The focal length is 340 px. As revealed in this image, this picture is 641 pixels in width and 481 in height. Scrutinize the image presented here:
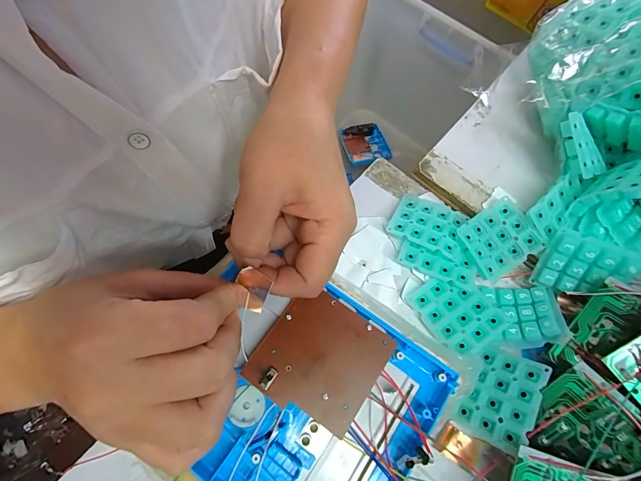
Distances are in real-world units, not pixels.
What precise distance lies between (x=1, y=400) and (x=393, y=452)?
215 mm

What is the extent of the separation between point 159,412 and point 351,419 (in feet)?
0.364

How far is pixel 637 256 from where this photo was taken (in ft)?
0.804

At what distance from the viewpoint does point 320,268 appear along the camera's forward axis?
0.190m

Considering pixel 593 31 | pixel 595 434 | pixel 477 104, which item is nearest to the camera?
pixel 595 434

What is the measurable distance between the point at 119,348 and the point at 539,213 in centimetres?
29.0

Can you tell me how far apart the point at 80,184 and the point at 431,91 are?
904 mm

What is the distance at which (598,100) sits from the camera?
0.271 meters

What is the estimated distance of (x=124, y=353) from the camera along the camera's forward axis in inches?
5.47

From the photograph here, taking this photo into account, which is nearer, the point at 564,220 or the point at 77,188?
the point at 77,188

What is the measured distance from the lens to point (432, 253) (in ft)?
0.887

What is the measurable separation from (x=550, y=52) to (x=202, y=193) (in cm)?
31.3

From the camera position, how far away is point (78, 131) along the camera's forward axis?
17.4cm

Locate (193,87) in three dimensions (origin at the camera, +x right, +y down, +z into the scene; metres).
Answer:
(-0.073, -0.088, 0.194)

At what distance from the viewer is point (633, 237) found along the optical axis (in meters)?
0.250

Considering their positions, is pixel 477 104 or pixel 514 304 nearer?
pixel 514 304

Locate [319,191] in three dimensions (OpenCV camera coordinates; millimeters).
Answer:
(0, -27, 187)

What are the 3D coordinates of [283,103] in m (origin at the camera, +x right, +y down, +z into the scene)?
(-0.021, -0.076, 0.190)

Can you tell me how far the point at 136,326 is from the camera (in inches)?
5.60

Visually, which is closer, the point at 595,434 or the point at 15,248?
the point at 15,248

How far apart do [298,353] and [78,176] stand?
160mm

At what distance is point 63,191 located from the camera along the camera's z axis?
17.6 centimetres

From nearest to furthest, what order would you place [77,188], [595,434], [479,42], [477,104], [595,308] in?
1. [77,188]
2. [595,434]
3. [595,308]
4. [477,104]
5. [479,42]
